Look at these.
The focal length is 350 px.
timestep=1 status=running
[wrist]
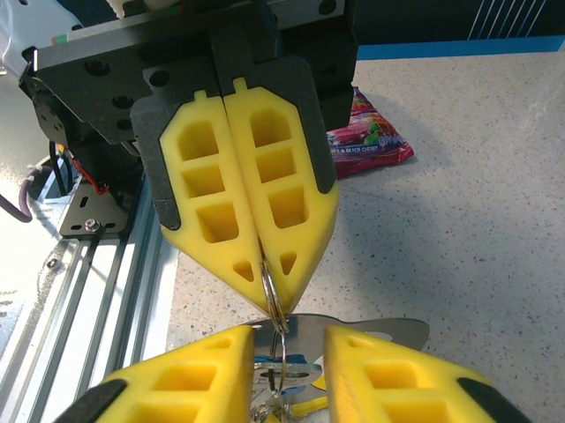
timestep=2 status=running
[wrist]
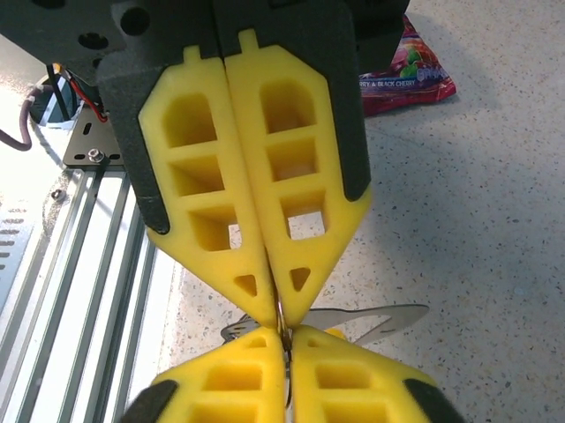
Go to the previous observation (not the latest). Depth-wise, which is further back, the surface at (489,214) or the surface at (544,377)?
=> The surface at (489,214).
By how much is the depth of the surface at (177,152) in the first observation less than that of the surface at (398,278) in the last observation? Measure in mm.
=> 184mm.
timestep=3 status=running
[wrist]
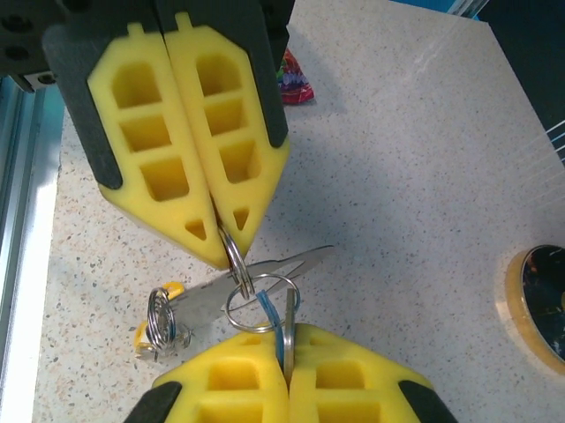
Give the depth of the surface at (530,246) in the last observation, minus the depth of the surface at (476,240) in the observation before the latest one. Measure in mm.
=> 159mm.
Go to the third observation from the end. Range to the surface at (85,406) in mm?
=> 56mm.
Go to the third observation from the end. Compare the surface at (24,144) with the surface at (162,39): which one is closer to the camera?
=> The surface at (162,39).
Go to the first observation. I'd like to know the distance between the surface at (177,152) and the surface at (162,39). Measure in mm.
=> 35mm.
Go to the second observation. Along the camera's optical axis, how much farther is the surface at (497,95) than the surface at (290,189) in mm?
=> 290mm.
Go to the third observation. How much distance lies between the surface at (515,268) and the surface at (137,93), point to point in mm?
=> 461mm.
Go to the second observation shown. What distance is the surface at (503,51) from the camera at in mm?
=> 396mm.
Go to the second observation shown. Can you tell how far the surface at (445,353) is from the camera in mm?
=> 253mm.
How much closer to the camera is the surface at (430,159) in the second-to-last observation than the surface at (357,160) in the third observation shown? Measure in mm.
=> 89mm.
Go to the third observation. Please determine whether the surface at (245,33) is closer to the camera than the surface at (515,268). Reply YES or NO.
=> YES.
